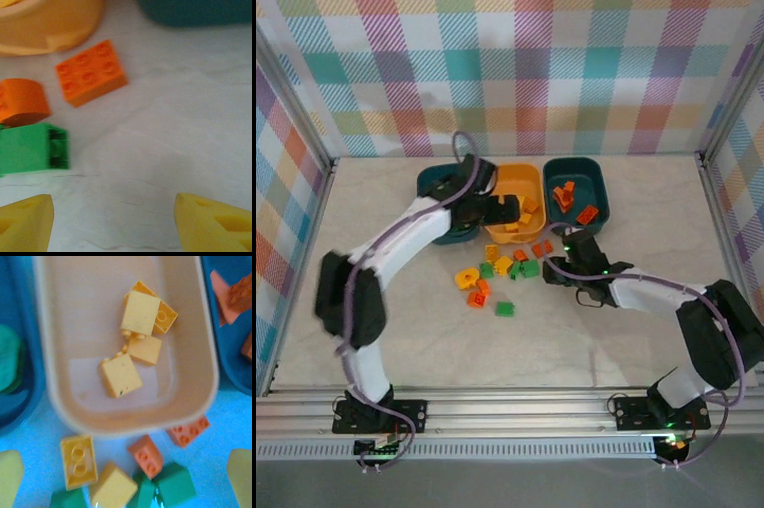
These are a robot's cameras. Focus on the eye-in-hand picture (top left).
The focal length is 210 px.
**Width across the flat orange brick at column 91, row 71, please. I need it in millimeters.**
I'd put it at 45 millimeters.

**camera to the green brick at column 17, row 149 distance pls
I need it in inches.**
Somewhere near 5.4 inches.

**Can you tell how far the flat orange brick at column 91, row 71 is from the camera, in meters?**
Roughly 0.146 meters.

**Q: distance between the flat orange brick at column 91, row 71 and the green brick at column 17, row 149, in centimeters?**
They're about 7.4 centimeters apart.

